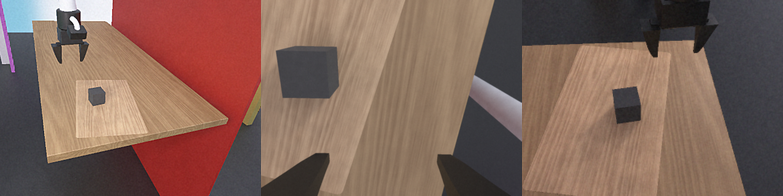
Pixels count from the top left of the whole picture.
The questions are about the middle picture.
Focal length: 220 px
Is distance camera to pixel (262, 116) smaller than 61 centimetres? Answer in JSON. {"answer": true}
Say which is nearer to the lens: the cube located at (308, 71) or pixel (514, 61). Answer in JSON. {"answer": "cube located at (308, 71)"}
Answer this for the image: pixel (373, 39) closer to the camera than pixel (333, 174)? Answer in JSON. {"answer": true}
Tell me the distance from the viewpoint to pixel (454, 133). I need it in centimeters. Answer in JSON. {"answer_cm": 30.5}
